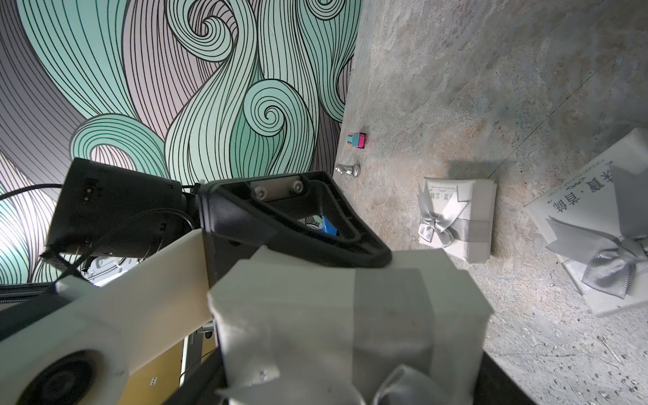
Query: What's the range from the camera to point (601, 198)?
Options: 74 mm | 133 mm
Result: 133 mm
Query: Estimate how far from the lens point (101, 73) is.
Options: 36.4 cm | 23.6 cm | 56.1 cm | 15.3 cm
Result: 56.1 cm
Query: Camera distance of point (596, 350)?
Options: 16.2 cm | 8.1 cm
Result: 16.2 cm
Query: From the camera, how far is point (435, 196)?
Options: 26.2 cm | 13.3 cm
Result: 26.2 cm
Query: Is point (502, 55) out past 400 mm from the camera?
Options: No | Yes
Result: No
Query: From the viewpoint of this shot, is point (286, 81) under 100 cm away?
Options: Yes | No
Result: Yes
